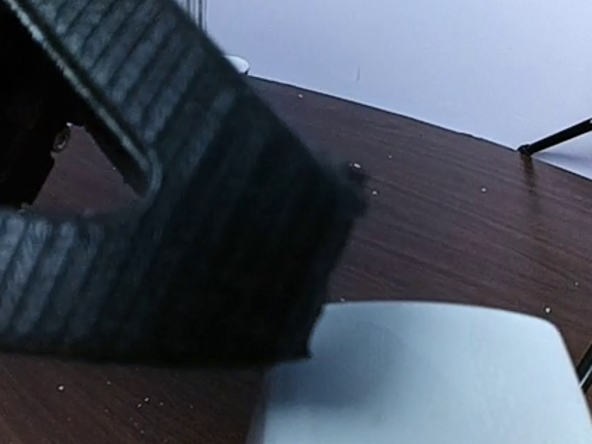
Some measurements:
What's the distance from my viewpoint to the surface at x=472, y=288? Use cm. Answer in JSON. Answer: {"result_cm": 34.8}
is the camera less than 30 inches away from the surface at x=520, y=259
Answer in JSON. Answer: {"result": true}
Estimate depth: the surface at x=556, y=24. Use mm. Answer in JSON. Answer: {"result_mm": 475}
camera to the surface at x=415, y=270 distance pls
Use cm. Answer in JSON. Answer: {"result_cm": 36.5}
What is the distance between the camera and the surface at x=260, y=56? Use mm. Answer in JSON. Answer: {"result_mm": 737}
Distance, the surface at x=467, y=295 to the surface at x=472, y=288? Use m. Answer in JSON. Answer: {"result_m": 0.010}
